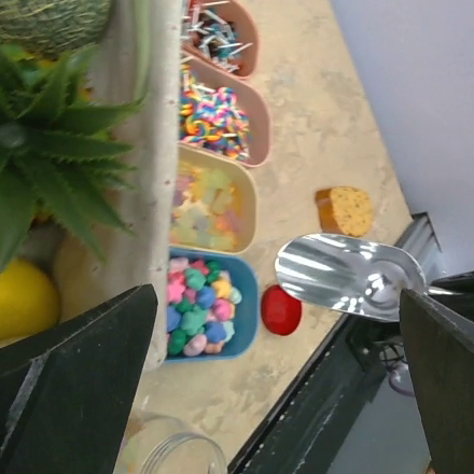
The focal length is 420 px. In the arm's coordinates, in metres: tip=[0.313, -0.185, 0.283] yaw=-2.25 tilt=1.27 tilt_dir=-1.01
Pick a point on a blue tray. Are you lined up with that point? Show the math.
Blue tray: at (204, 308)
Spot straight below the gripper: (29, 321)
Gap right in the image: about 0.146 m
Gap up in the image: about 0.019 m
Image right, in the arm's axes = (cos(yaw), sin(yaw)) = (cos(-2.25), sin(-2.25)) = (-0.628, -0.778)
Image up, in the arm's axes = (-sin(yaw), cos(yaw)) = (0.778, -0.628)
Move = gap right * image right + gap up * image up = 0.146 * (-0.628, -0.778) + 0.019 * (0.778, -0.628) = (-0.077, -0.126) m
Goal = tip + move = (0.313, -0.185) + (-0.077, -0.126) = (0.236, -0.311) m
Length of the move = sqrt((-0.077)^2 + (-0.126)^2) = 0.148 m
Lined up (within 0.02 m)? 0.148 >= 0.02, so no
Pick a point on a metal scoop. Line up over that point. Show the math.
Metal scoop: at (346, 276)
Spot straight below the gripper: (29, 321)
Gap right in the image: about 0.149 m
Gap up in the image: about 0.033 m
Image right, in the arm's axes = (cos(yaw), sin(yaw)) = (cos(-2.25), sin(-2.25)) = (-0.628, -0.778)
Image up, in the arm's axes = (-sin(yaw), cos(yaw)) = (0.778, -0.628)
Move = gap right * image right + gap up * image up = 0.149 * (-0.628, -0.778) + 0.033 * (0.778, -0.628) = (-0.068, -0.137) m
Goal = tip + move = (0.313, -0.185) + (-0.068, -0.137) = (0.245, -0.322) m
Length of the move = sqrt((-0.068)^2 + (-0.137)^2) = 0.153 m
Already lined up (within 0.02 m)? 0.153 >= 0.02, so no
